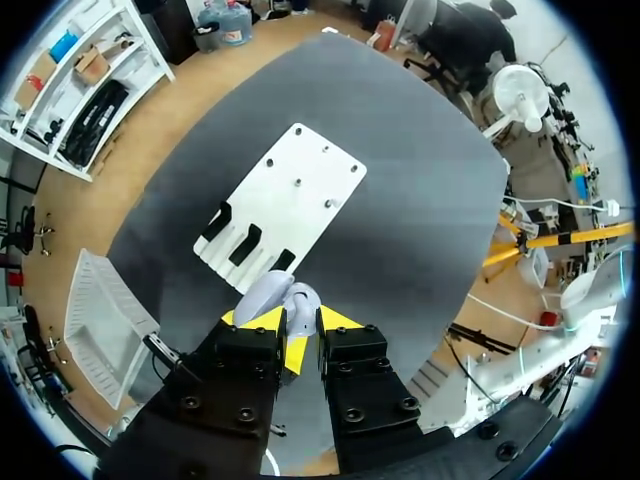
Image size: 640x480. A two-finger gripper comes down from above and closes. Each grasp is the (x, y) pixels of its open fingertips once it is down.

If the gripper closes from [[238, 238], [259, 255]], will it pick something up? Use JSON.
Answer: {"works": true}

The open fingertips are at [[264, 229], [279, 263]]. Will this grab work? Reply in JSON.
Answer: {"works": false, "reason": "finger_hits_object"}

